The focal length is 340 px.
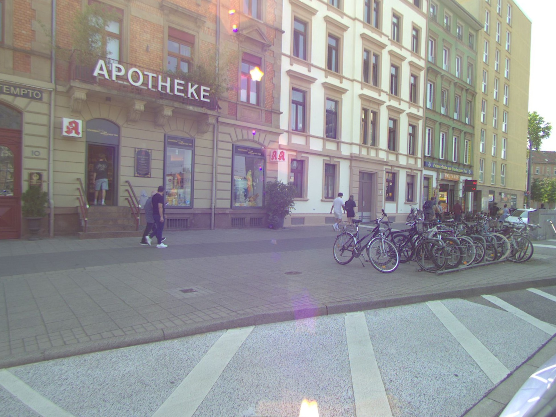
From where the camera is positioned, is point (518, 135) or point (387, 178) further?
point (518, 135)

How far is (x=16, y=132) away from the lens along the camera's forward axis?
33.1 ft

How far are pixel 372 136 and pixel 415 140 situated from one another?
198 inches

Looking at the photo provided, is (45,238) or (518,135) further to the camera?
(518,135)

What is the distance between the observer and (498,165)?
116ft

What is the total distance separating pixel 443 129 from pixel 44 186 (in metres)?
27.6

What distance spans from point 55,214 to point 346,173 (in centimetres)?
1468

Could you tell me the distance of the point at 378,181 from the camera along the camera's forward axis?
22.0 metres

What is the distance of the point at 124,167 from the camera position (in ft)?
39.3

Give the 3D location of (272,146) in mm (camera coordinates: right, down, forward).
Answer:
(-249, -2826, 16261)

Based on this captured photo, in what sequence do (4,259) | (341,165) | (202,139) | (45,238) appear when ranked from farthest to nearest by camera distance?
(341,165)
(202,139)
(45,238)
(4,259)

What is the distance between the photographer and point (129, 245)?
9.26 metres

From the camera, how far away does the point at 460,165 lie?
29598mm

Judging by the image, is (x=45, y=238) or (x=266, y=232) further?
(x=266, y=232)

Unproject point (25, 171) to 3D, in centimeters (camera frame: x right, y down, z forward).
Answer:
(-755, -106, 1004)

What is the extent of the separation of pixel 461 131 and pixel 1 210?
31.6 meters

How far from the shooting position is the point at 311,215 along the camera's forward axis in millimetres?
18193

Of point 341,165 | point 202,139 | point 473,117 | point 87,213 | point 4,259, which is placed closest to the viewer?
point 4,259

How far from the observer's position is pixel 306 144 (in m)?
17.8

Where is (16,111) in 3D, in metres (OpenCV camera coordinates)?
(-7.88, -2.82, 10.07)

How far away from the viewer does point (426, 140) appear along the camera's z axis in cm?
2604

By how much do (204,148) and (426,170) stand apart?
18.7 metres

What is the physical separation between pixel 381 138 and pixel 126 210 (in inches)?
636
